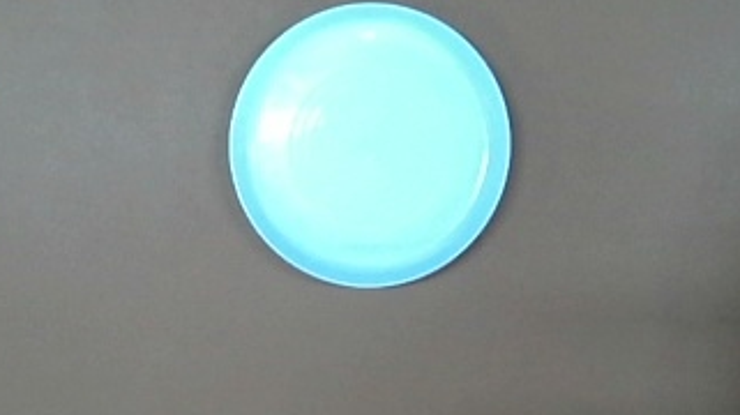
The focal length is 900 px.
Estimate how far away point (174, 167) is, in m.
0.616
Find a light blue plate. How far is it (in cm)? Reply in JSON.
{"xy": [372, 141], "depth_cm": 59.9}
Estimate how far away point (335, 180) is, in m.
0.604
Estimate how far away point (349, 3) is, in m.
0.595
